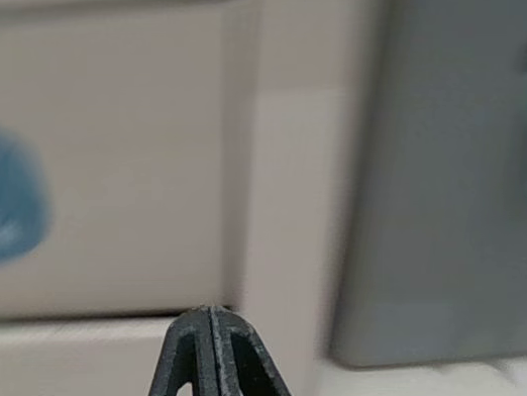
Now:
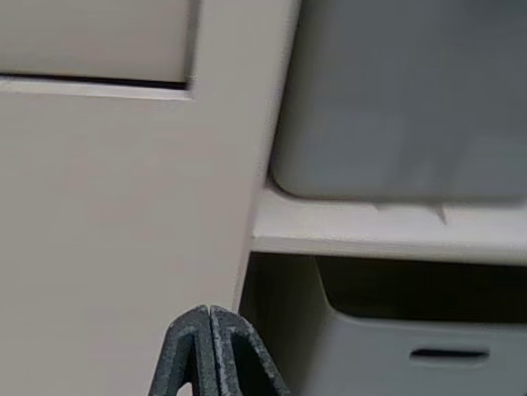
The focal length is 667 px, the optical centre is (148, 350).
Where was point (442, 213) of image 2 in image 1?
[508, 370]
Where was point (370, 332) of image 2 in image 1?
out of view
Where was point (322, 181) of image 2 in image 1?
[378, 352]
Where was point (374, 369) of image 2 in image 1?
out of view
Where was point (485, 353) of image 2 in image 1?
out of view
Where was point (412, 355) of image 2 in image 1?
out of view
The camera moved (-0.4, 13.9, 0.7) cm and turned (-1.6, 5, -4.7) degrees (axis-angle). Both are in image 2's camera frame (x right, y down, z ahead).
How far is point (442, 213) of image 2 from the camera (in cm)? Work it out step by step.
Match in image 1: (508, 370)
Lens distortion: small
Without the rotation = (508, 370) rotated by (1.6, -5, 4.7) degrees = (434, 377)
Shift in y = 377 - 213 = 164 px
Pixels from centre = 377 - 350 = 27 px
Depth = (focal length * move down - pixels from centre * move ahead) / shift = (667 * 13.9 - 27 * 0.7) / 164 = (9271.3 - 18.9) / 164 = 9252.4 / 164 = 56.4 cm
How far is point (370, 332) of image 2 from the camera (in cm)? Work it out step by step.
Match in image 1: out of view, so can't triangulate
Estimated depth: about 63.6 cm
